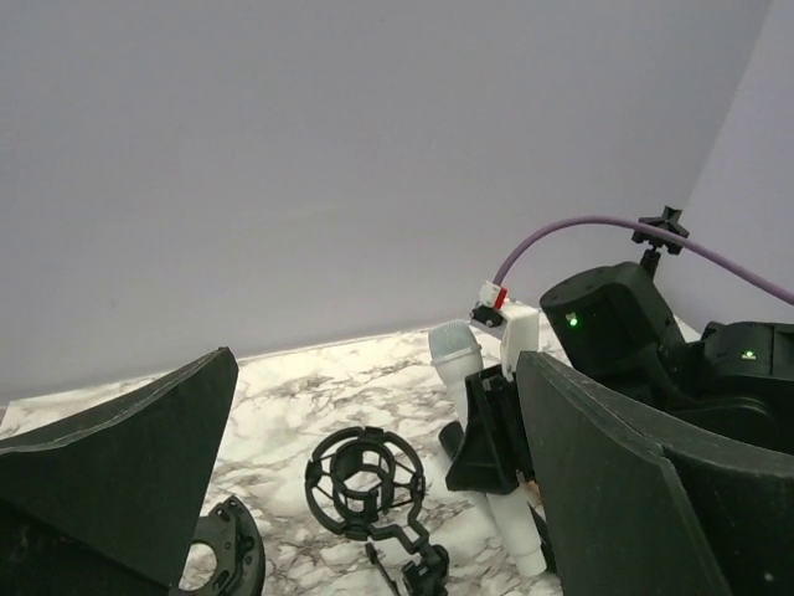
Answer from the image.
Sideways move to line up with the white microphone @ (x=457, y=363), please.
Right by 5.8 cm
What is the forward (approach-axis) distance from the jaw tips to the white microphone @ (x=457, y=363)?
15.9 cm
